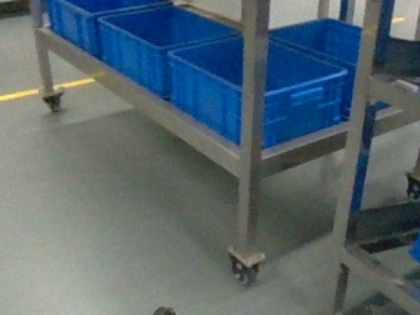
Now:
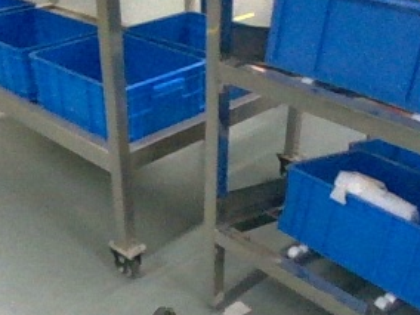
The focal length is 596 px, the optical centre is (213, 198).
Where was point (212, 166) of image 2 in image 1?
[349, 183]
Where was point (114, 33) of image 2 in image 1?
[261, 38]
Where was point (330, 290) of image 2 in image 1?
out of view
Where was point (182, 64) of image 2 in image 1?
[322, 73]
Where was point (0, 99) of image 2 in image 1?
[134, 94]
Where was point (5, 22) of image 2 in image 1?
[144, 19]
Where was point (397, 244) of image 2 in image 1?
out of view
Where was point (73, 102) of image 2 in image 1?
[207, 104]
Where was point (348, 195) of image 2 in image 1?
out of view
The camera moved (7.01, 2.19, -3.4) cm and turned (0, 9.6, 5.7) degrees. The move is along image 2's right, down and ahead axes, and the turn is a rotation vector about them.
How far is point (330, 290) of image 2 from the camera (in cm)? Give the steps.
Same point in image 1: out of view, so can't triangulate
Depth ~ 124.1 cm
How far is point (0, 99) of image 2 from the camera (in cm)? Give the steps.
Same point in image 1: (134, 94)
Lens distortion: small
Corrected for the turn = (134, 94) rotated by (0, -9.6, -5.7) degrees = (19, 104)
Shift in x = 19 - 0 = 19 px
Pixels from centre = 19 - 213 = -194 px
Depth = (focal length * move right - pixels from centre * move ahead) / shift = (596 * 7.01 - (-194) * (-3.4)) / 19 = (4177.96 - 659.6) / 19 = 3518.36 / 19 = 185.2 cm
